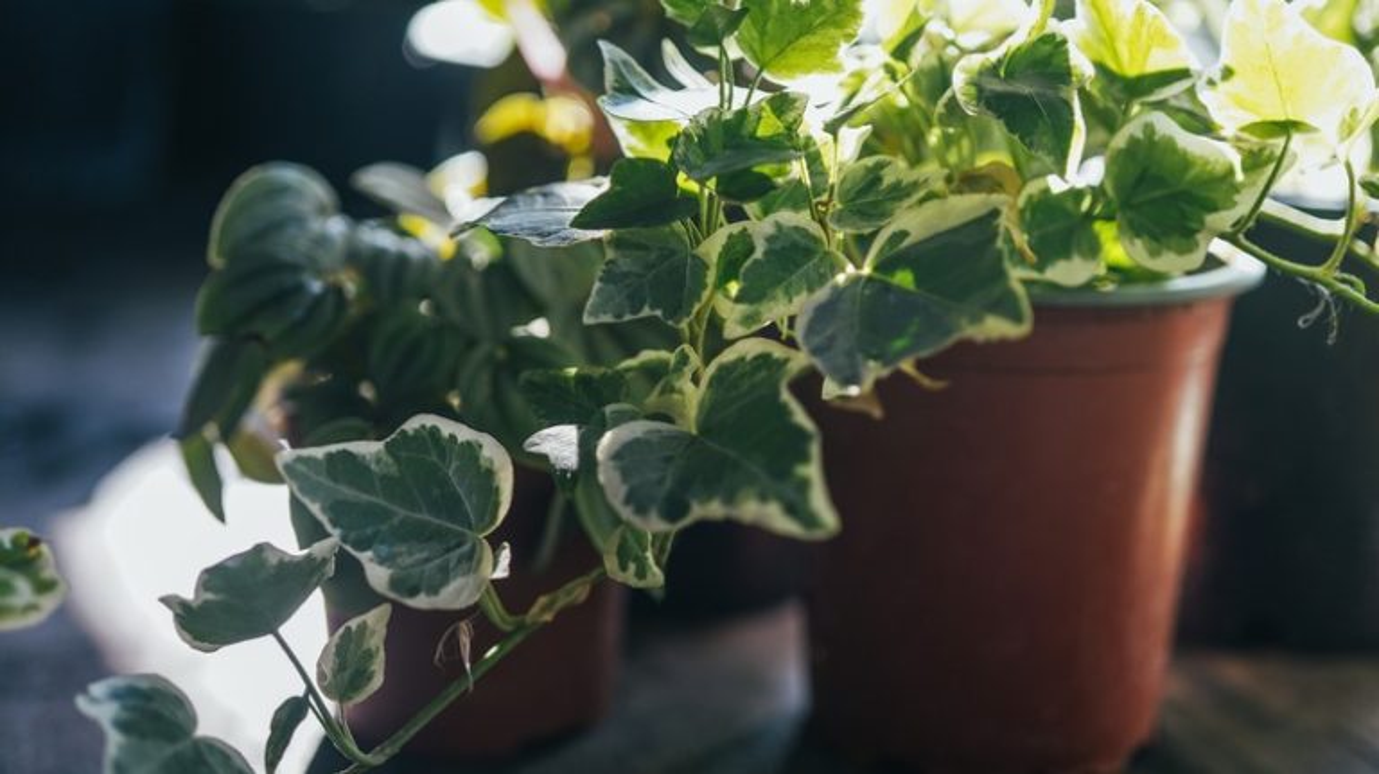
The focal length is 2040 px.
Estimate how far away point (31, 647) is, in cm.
78.8
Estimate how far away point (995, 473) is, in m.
0.632
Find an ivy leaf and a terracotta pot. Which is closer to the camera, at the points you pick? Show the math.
Ivy leaf: pixel (412, 507), depth ≈ 46.5 cm
Terracotta pot: pixel (521, 679), depth ≈ 69.5 cm
Compare the depths: 46.5 < 69.5
Closer: ivy leaf
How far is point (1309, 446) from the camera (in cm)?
74.6
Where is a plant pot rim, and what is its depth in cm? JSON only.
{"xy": [1168, 290], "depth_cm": 60.6}
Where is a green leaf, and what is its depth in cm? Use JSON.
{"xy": [726, 453], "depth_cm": 42.2}
